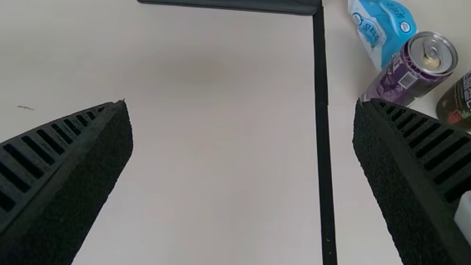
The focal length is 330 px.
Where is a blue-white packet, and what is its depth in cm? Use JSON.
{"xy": [384, 22], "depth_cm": 47.3}
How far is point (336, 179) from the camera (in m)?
0.426
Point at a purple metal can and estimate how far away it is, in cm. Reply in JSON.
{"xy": [425, 61], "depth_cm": 33.9}
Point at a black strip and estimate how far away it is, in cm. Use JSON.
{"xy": [319, 55], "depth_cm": 50.3}
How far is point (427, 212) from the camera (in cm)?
6.6
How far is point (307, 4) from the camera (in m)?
0.514
